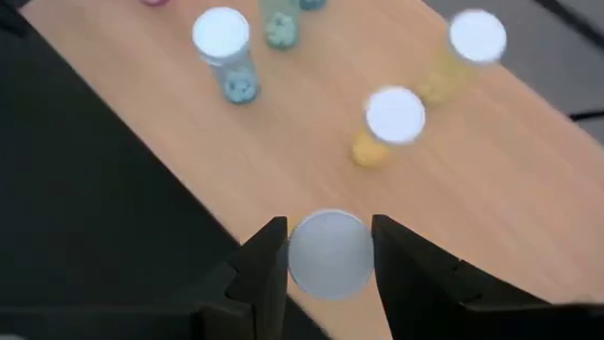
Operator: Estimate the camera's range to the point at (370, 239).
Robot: 10.6 centimetres
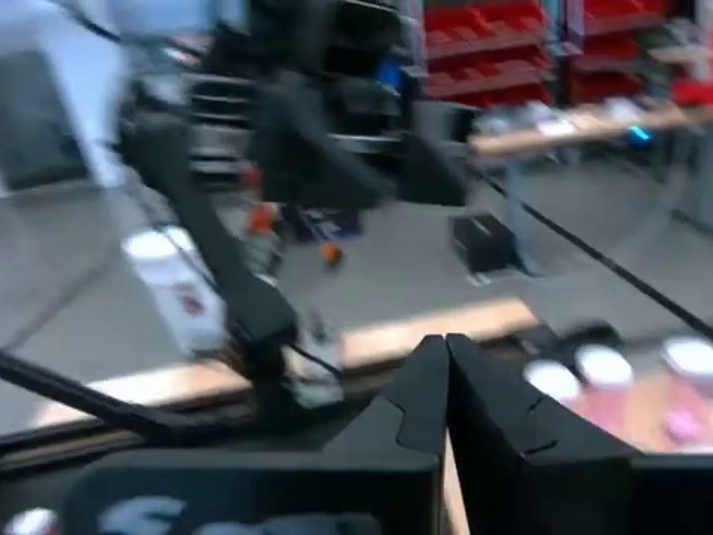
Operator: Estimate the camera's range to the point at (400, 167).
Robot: 29.8 centimetres
